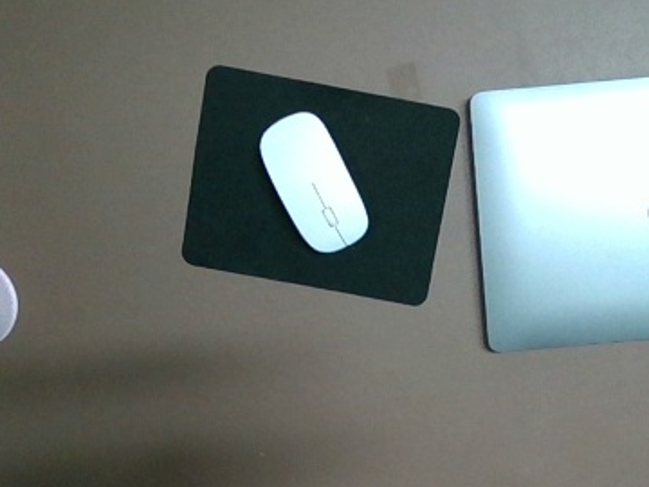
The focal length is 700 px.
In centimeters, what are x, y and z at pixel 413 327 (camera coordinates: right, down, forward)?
(7.5, 7.1, 58.1)

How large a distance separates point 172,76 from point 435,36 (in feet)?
0.70

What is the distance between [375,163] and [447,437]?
23.9cm

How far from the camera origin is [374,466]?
1.941ft

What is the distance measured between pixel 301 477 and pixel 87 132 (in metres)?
0.34

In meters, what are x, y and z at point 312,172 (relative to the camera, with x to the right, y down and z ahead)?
(-0.008, -0.055, 0.564)

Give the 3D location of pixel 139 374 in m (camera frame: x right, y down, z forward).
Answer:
(-0.157, 0.113, 0.614)

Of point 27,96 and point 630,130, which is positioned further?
point 27,96

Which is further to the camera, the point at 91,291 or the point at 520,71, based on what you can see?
the point at 91,291

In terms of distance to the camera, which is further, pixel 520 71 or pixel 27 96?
pixel 27 96

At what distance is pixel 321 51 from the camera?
57.9 centimetres

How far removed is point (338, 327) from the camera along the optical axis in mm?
589

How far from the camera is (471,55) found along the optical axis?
0.56 metres

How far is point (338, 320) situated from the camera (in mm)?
589

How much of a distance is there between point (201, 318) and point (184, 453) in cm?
12.1

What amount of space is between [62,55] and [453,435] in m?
0.45

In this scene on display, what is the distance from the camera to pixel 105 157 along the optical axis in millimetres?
607

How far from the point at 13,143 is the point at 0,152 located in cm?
1.3

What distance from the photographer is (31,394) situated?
0.63 metres

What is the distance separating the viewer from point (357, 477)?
594 mm

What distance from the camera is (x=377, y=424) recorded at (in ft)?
1.93
